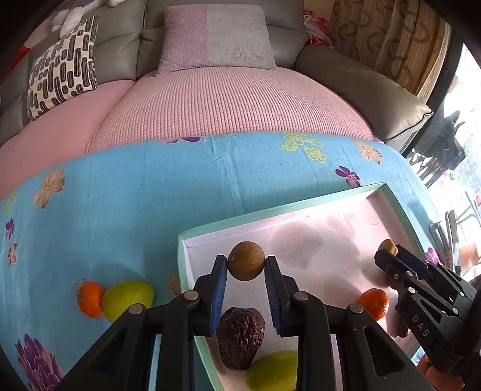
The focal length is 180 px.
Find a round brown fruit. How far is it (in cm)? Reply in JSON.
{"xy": [246, 261], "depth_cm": 10.8}
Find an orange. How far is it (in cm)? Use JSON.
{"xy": [375, 300], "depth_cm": 13.0}
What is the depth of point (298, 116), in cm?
34.4
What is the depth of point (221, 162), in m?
0.233
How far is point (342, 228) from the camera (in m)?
0.203
